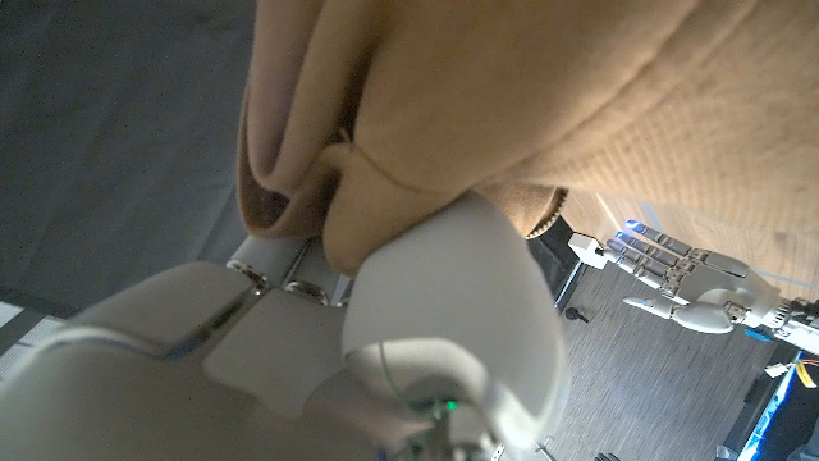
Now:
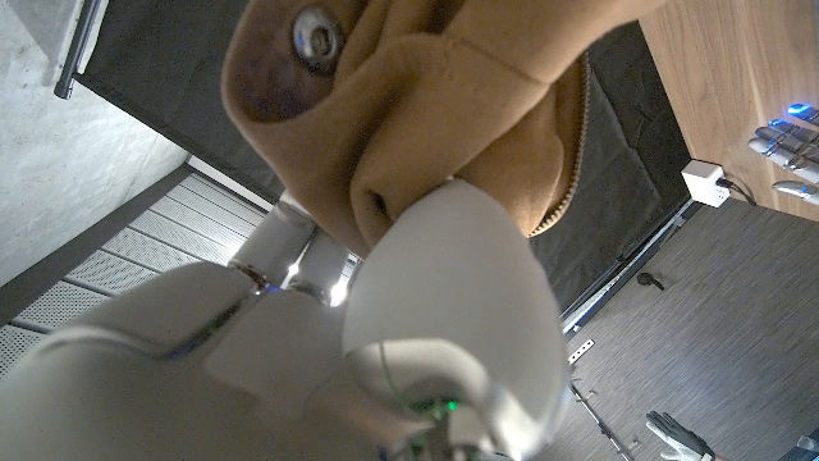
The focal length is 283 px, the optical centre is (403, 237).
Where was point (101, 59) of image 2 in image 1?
out of view
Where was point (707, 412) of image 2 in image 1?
[643, 439]
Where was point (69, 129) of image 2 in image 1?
out of view
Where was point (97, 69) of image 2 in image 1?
out of view
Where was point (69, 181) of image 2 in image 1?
out of view
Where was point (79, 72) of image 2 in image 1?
out of view
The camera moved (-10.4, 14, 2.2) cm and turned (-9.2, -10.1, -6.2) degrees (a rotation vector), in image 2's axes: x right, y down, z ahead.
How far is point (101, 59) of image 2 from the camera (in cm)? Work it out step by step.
In image 1: out of view, so can't triangulate
Depth ≈ 61.2 cm
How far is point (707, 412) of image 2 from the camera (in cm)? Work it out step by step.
In image 1: (643, 439)
Lens distortion: small, but non-square pixels can throw off triangulation
Depth ≈ 213.7 cm
